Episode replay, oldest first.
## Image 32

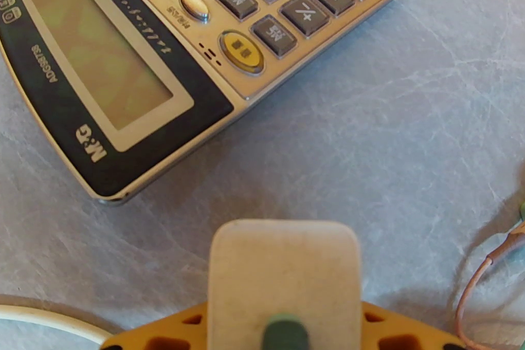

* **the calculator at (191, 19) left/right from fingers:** Left: 2.3 cm
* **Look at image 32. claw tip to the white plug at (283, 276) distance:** 3.5 cm
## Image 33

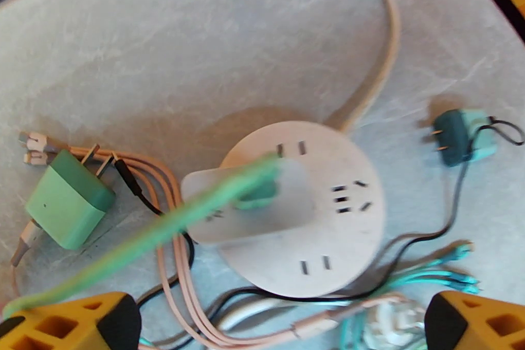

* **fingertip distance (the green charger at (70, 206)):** 13.1 cm
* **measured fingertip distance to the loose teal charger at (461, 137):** 20.6 cm
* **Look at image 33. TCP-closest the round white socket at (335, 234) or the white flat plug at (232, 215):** The white flat plug
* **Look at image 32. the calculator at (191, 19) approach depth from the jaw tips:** 7.2 cm
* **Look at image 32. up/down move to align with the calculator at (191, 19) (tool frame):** Up: 6.8 cm
